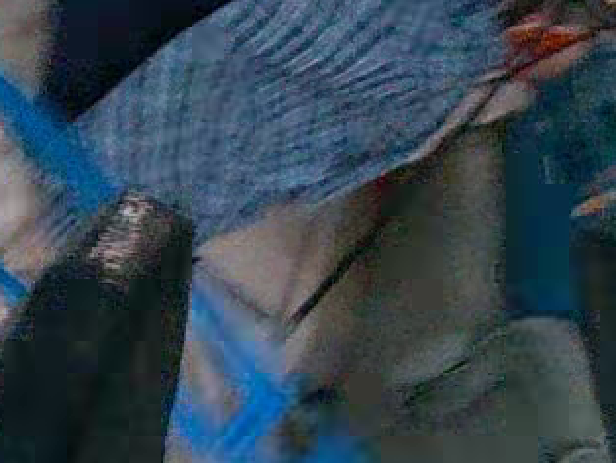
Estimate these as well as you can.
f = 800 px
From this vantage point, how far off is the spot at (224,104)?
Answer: About 0.602 m.
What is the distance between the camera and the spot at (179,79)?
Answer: About 0.575 m.
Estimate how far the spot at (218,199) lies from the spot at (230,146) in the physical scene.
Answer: About 0.054 m.
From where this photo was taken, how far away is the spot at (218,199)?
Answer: About 0.663 m.
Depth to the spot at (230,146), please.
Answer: About 0.630 m.
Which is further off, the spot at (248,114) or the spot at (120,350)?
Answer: The spot at (248,114).
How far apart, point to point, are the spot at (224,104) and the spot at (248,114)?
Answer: About 0.024 m.
